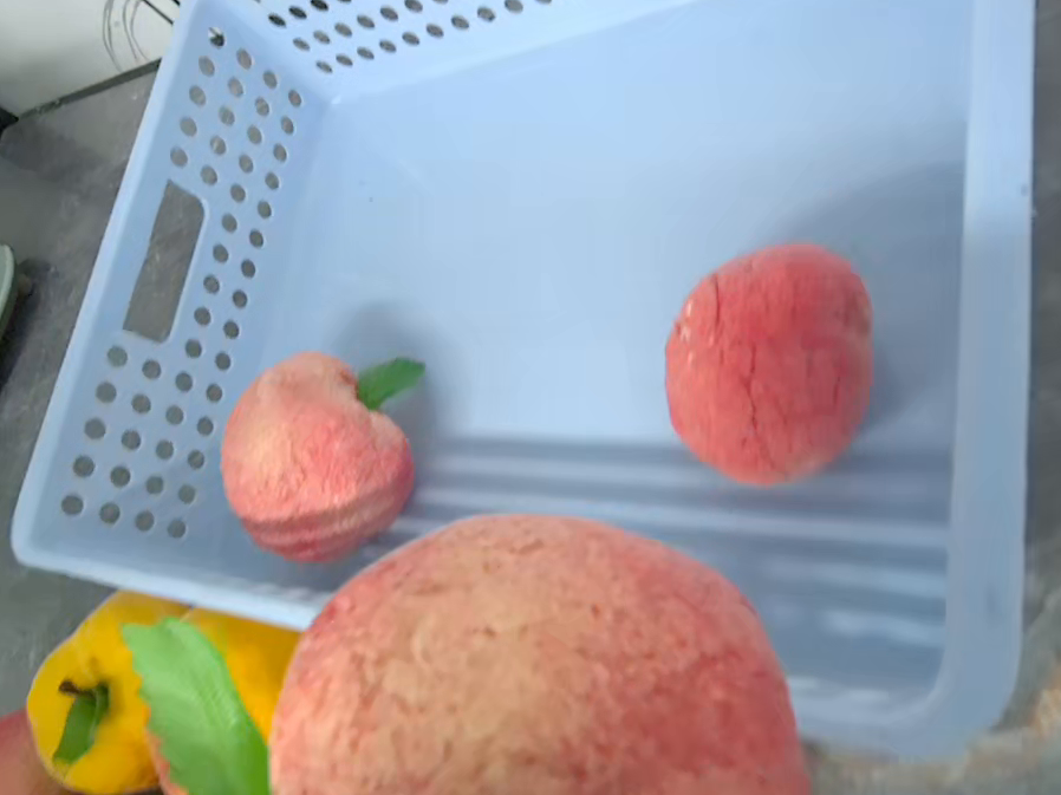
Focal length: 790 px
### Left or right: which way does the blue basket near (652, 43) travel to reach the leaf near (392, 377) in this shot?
Left

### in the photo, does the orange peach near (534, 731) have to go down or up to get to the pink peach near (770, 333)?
Up

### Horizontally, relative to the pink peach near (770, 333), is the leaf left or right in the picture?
Left

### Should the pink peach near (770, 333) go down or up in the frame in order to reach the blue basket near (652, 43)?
Up

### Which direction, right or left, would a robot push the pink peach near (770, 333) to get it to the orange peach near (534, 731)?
Left

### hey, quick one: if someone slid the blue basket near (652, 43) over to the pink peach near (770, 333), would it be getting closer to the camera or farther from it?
Closer

